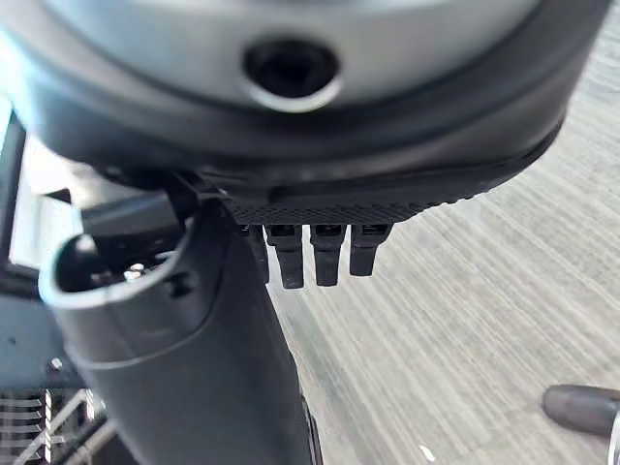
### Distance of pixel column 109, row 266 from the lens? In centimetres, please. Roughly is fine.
Roughly 6 cm from the viewpoint.

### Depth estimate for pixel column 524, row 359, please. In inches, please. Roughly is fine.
Roughly 19 in from the viewpoint.

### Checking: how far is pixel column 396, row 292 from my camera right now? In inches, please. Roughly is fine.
About 25 in.

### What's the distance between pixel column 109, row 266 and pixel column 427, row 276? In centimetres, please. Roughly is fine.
About 61 cm apart.

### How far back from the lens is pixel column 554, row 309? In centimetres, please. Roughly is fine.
48 cm from the camera.

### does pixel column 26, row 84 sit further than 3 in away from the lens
no

